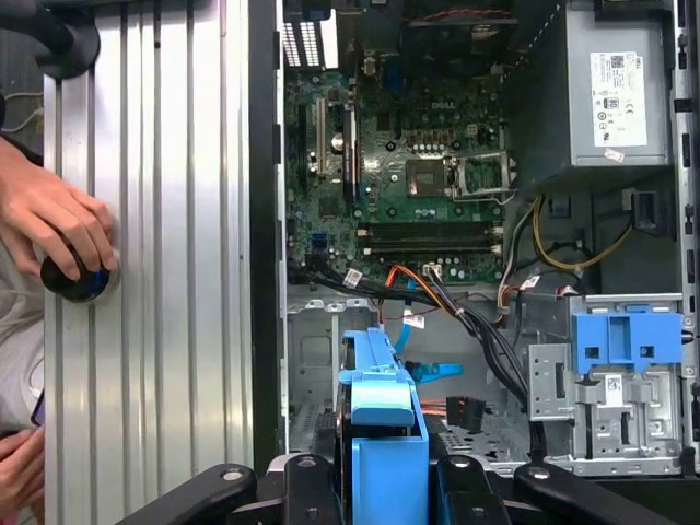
What's the spatial distance between point <118, 47> and point <57, 458>? Use centimeters.

49.4

Which one's further back, point <57, 458> or point <348, 451>?

point <57, 458>

Is point <594, 363> at a shallower depth than point <179, 168>?

yes

Could you estimate how far point <253, 194> is from the camera? Use centimeters.

33.3

From this vantage point, how far off is point <567, 260>? Use centimeters.

49.1

